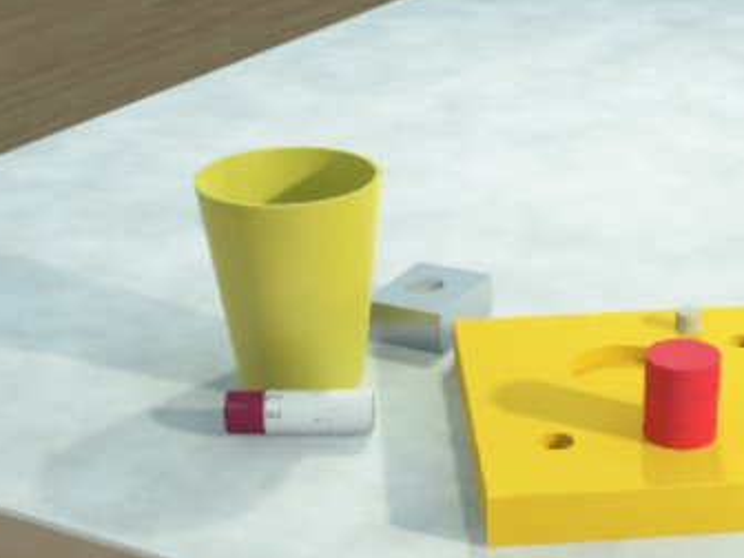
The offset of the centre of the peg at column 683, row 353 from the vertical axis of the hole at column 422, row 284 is 22 cm.
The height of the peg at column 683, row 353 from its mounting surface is 4 cm.
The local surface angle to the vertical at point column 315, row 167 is 7 degrees.
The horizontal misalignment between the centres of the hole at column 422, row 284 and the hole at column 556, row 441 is 20 cm.
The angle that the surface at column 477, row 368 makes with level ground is 1 degree.
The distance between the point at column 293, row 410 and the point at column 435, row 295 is 14 cm.
